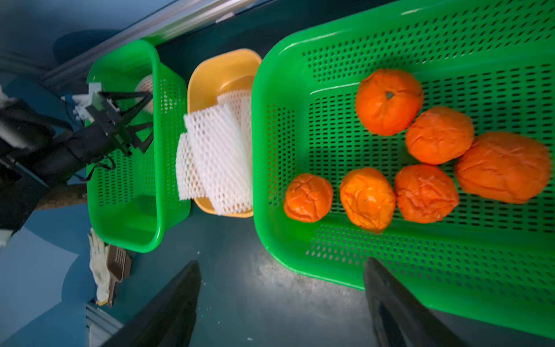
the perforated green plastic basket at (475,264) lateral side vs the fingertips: right
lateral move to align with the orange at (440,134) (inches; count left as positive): -6.3
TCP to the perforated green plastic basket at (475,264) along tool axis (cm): 7.6
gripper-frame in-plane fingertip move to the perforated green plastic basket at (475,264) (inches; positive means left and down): (-8.0, 3.5)
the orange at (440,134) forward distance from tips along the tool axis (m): 0.125
